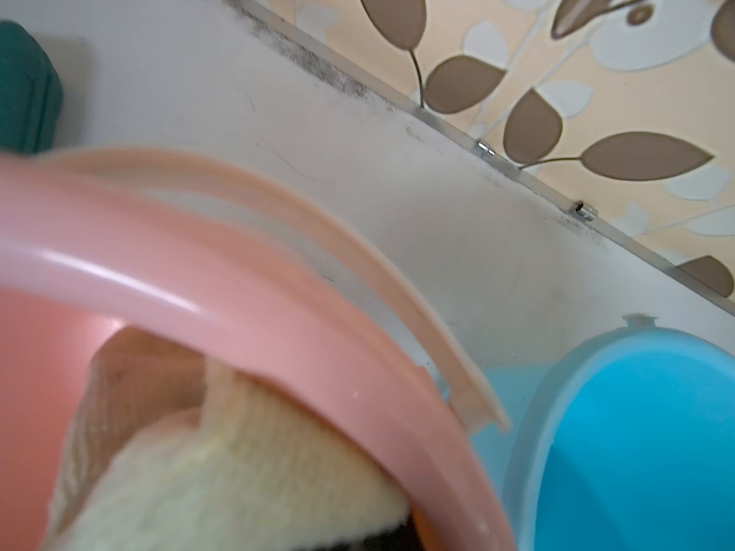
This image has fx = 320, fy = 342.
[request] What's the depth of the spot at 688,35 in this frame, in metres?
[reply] 0.276
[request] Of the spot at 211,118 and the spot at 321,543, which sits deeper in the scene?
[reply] spot at 211,118
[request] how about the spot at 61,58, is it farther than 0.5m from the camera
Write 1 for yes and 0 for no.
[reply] 0
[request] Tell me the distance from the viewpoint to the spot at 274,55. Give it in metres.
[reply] 0.388
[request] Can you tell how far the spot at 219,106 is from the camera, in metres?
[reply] 0.352
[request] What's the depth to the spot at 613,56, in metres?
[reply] 0.306
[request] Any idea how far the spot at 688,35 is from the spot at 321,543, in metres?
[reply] 0.422
